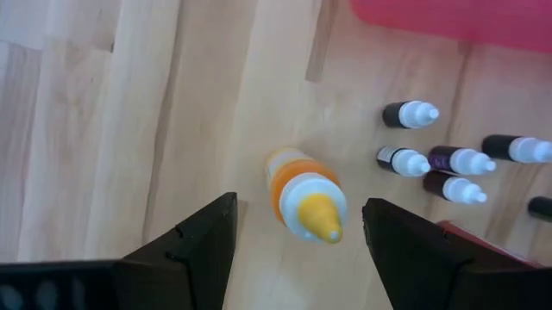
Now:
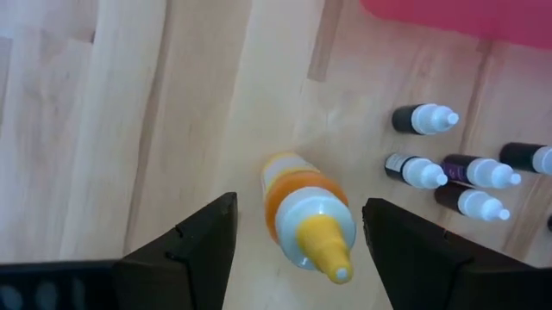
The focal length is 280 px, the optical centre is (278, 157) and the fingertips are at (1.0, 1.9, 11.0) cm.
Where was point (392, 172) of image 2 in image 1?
[383, 163]
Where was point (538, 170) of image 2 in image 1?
[514, 159]
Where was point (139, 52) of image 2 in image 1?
[154, 58]
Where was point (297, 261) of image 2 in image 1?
[300, 235]
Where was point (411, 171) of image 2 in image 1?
[400, 161]
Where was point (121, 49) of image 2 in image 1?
[137, 56]
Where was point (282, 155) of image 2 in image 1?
[283, 150]
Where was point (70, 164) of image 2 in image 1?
[93, 162]
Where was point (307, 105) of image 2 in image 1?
[305, 104]
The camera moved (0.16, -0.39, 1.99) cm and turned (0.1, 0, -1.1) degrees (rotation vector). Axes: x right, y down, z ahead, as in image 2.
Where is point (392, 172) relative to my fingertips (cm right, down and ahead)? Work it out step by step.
In image 1: (383, 163)
Lens distortion: small
Without the rotation = (383, 163) rotated by (-0.1, 0, 1.1) degrees = (383, 166)
Parallax in x = 383 - 392 = -9 px, too small to triangulate
Depth by eye ~ 18.4 cm
Right of the camera = (x - centre x) * depth / focal length = (392 - 278) * 18.4 / 280 = 7.5 cm
Down from the camera = (y - centre y) * depth / focal length = (172 - 157) * 18.4 / 280 = 1.0 cm
From the fingertips = (right, down, depth) - fingertips = (7.5, 1.0, 18.4) - (1.0, 1.9, 11.0) = (6.5, -0.9, 7.4) cm
If I closed now, would that point be between the fingertips? no
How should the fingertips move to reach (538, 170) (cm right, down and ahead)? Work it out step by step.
In image 1: (514, 159)
Lens distortion: small
Without the rotation = (514, 159) rotated by (-0.1, 0, 1.1) degrees = (514, 164)
Parallax in x = 514 - 538 = -24 px
Pixels from centre = 514 - 278 = 236 px
Depth = (focal length * move right - pixels from centre * move ahead) / parallax = (280 * 0.16 - 236 * 1.99) / (-24) = (44.8 - 469.64) / (-24) = -424.84 / (-24) = 17.7 cm
Right of the camera ~ 16.7 cm
Down from the camera ~ 0.9 cm
From the fingertips = (right, down, depth) - fingertips = (16.7, 0.9, 17.7) - (1.0, 1.9, 11.0) = (15.7, -1.0, 6.7) cm
If I closed now, would that point be between the fingertips? no
